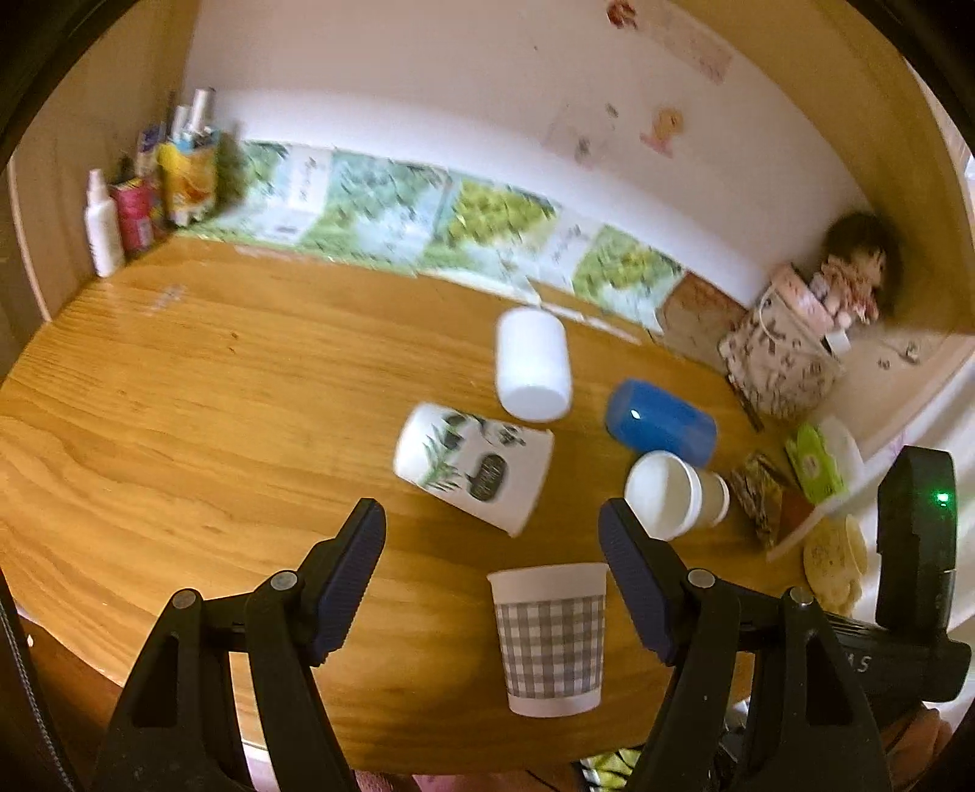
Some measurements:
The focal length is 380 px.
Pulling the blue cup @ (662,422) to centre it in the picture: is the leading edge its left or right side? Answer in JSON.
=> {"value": "left"}
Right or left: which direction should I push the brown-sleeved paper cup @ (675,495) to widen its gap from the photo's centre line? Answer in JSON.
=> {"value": "right"}
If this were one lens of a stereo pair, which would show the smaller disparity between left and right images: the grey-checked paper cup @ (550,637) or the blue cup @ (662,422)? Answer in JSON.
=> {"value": "the blue cup"}
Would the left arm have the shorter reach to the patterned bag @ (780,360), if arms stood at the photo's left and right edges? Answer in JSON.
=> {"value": "no"}
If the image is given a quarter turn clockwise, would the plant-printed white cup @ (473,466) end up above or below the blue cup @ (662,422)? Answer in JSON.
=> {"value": "above"}
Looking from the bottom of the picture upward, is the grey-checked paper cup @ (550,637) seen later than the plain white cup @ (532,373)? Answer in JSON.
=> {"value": "no"}
